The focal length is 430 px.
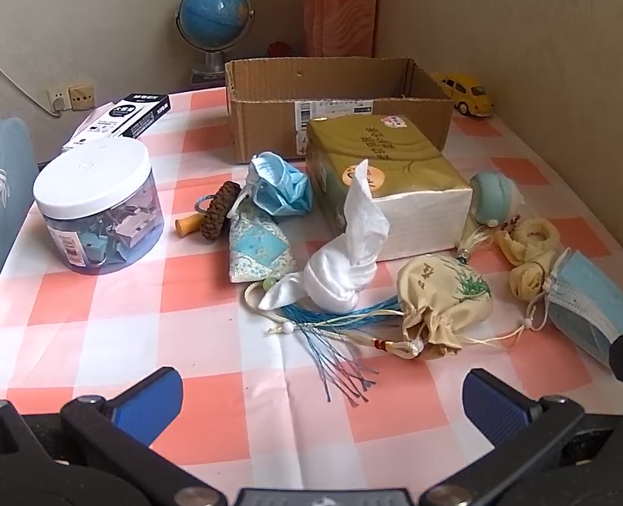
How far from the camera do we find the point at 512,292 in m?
0.28

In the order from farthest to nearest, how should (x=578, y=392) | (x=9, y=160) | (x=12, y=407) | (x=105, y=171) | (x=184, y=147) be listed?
1. (x=9, y=160)
2. (x=184, y=147)
3. (x=105, y=171)
4. (x=578, y=392)
5. (x=12, y=407)

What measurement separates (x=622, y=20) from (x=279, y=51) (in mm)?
1100

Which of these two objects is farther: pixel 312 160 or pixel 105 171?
pixel 312 160

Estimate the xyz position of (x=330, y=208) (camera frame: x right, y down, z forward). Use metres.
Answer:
(0.014, -0.034, 0.327)

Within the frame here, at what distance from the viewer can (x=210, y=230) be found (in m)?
0.31

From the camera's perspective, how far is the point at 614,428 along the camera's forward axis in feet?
0.24

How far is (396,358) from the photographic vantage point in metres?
0.25

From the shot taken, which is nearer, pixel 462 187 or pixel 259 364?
pixel 259 364

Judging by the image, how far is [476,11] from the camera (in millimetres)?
536

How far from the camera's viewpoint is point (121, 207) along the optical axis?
0.29 metres

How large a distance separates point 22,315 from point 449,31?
2.312 ft

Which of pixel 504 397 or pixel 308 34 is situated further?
pixel 308 34

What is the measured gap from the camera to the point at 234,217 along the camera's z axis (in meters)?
0.32

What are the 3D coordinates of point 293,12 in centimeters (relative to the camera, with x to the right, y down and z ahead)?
(-6.0, -76.7, 121.9)

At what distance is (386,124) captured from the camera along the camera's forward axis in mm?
357

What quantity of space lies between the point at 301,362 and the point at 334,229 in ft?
0.37

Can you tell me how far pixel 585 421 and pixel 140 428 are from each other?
0.379 ft

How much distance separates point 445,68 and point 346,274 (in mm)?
555

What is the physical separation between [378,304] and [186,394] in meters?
0.14

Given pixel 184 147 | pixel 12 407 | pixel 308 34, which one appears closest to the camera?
pixel 12 407

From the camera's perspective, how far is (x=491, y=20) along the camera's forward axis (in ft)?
1.65

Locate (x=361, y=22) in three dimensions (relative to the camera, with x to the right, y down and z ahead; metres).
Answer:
(0.115, -0.544, 0.907)
